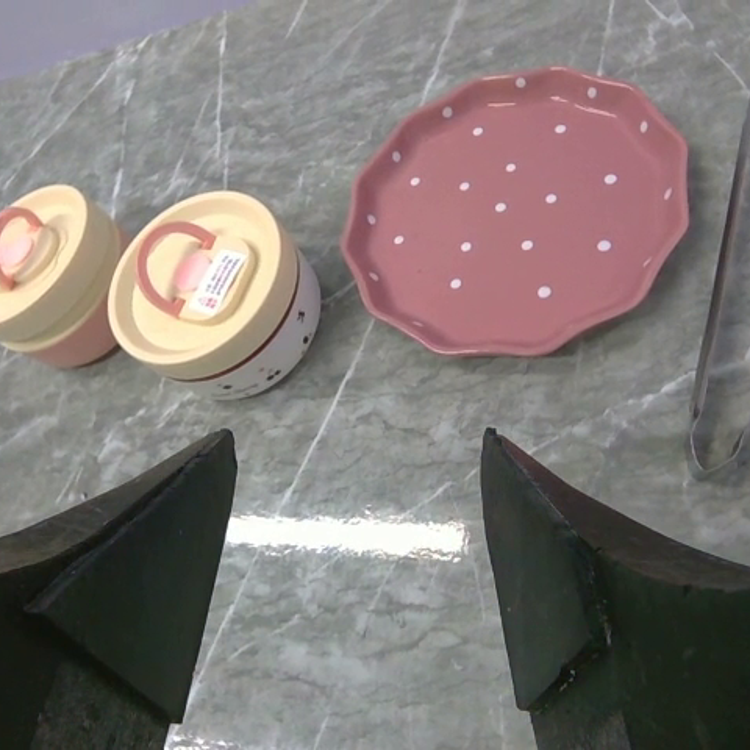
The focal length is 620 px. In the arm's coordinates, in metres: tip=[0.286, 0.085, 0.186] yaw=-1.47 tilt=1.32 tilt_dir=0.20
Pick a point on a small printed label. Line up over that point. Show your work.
Small printed label: at (224, 272)
Going straight down, the gripper lands at: (500, 551)
Offset right in the image ≈ -0.130 m
Offset up in the image ≈ 0.148 m
Image right, in the arm's axes = (cos(yaw), sin(yaw)) = (cos(-1.47), sin(-1.47)) = (0.101, -0.995)
Image up, in the arm's axes = (-sin(yaw), cos(yaw)) = (0.995, 0.101)
Move = offset right × image right + offset up × image up = -0.130 × (0.101, -0.995) + 0.148 × (0.995, 0.101) = (0.134, 0.144) m
Goal = tip + move = (0.286, 0.085) + (0.134, 0.144) = (0.420, 0.229) m
Length of the move = √(0.134² + 0.144²) = 0.197 m
Already lined up (within 0.02 m)? 0.197 ≥ 0.02, so no
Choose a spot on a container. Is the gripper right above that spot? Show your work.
Container: at (213, 303)
Going straight down, the gripper lands at: (500, 551)
Offset right in the image ≈ -0.135 m
Offset up in the image ≈ 0.129 m
Image right, in the arm's axes = (cos(yaw), sin(yaw)) = (cos(-1.47), sin(-1.47)) = (0.101, -0.995)
Image up, in the arm's axes = (-sin(yaw), cos(yaw)) = (0.995, 0.101)
Move = offset right × image right + offset up × image up = -0.135 × (0.101, -0.995) + 0.129 × (0.995, 0.101) = (0.115, 0.147) m
Goal = tip + move = (0.286, 0.085) + (0.115, 0.147) = (0.401, 0.232) m
Length of the move = √(0.115² + 0.147²) = 0.187 m
Lined up (within 0.02 m)? 0.187 ≥ 0.02, so no
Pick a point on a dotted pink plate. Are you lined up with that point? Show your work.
Dotted pink plate: at (517, 214)
Going straight down, the gripper lands at: (500, 551)
Offset right in the image ≈ 0.027 m
Offset up in the image ≈ 0.189 m
Image right, in the arm's axes = (cos(yaw), sin(yaw)) = (cos(-1.47), sin(-1.47)) = (0.101, -0.995)
Image up, in the arm's axes = (-sin(yaw), cos(yaw)) = (0.995, 0.101)
Move = offset right × image right + offset up × image up = 0.027 × (0.101, -0.995) + 0.189 × (0.995, 0.101) = (0.191, -0.008) m
Goal = tip + move = (0.286, 0.085) + (0.191, -0.008) = (0.477, 0.077) m
Length of the move = √(0.191² + (-0.008)²) = 0.191 m
Lined up (within 0.02 m)? 0.191 ≥ 0.02, so no
